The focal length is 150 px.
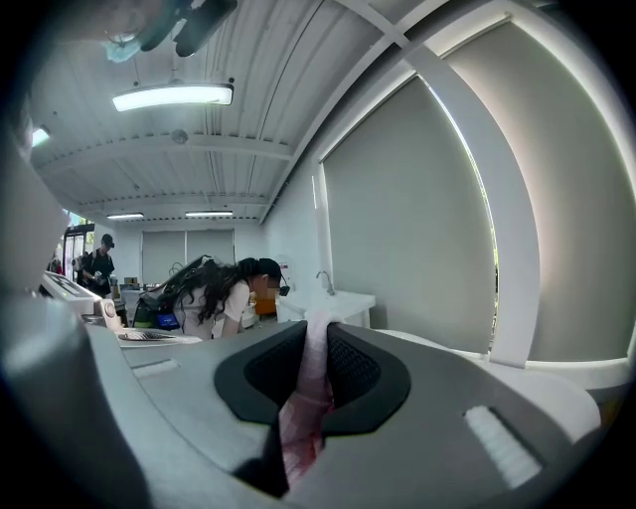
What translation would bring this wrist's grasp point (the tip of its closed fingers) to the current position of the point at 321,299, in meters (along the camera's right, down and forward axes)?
(0.027, 0.412, 1.201)

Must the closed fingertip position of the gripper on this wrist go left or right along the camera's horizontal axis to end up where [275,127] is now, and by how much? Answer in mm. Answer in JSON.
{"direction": "left", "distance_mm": 548}

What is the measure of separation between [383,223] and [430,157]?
1.977 feet

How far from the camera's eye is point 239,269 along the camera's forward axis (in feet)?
2.49

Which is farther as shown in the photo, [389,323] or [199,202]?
[199,202]

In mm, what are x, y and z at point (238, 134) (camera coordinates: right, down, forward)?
(-1070, -1496, 1550)

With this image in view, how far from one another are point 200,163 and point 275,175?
1.38m

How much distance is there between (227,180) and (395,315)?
3.42 meters

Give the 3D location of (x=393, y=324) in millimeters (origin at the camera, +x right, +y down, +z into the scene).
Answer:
(601, 623, 1071)

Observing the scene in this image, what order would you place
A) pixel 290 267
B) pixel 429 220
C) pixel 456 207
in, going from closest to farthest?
pixel 456 207 < pixel 429 220 < pixel 290 267

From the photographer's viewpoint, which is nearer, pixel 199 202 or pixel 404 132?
pixel 404 132

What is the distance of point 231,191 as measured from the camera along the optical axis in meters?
2.98

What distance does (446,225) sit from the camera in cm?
74.3

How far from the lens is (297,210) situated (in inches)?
90.34

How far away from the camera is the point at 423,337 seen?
836 mm

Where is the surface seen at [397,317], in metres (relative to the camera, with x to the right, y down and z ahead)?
(0.618, 0.546, 1.035)

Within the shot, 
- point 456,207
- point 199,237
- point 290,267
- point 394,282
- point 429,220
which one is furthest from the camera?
point 199,237

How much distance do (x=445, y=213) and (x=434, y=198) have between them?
0.12m

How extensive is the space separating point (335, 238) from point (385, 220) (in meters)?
0.69

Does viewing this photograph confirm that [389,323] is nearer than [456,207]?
No

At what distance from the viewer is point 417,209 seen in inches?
35.48

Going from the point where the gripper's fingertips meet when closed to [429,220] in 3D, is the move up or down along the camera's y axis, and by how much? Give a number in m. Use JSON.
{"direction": "up", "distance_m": 0.235}

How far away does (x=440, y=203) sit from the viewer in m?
0.76

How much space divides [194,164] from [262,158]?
117.8 centimetres

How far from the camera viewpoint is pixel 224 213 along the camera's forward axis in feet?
10.79

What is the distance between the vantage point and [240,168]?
2.29 metres

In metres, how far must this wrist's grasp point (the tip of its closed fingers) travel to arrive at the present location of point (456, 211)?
1.03
